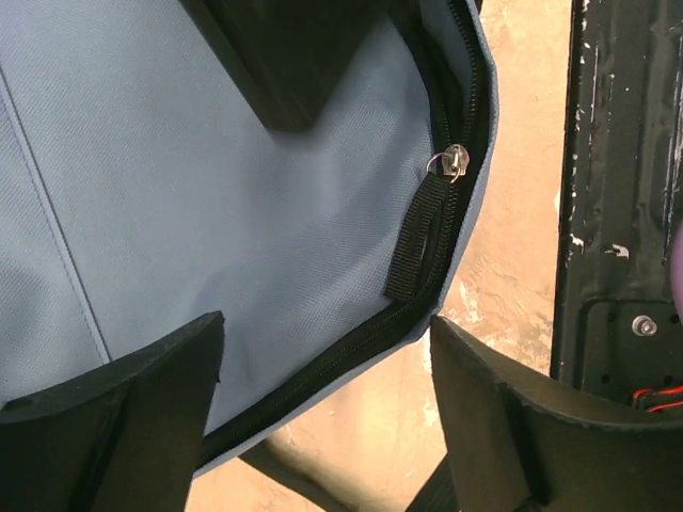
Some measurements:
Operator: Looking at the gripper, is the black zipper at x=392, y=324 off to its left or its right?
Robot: Right.
